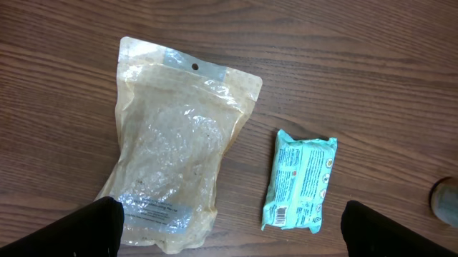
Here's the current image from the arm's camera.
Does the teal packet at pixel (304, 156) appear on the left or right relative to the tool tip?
For the teal packet at pixel (304, 156), it's right.
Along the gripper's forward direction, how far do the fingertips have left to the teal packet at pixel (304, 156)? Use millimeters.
Looks like 162 millimeters.
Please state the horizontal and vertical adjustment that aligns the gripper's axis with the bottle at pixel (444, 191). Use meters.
Go 0.296 meters to the right and 0.144 meters down.
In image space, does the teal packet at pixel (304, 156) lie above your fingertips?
Yes.
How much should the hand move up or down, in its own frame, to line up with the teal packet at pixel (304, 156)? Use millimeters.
You'd move 78 millimeters down.
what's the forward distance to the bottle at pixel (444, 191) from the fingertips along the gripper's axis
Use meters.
0.176 meters or so.
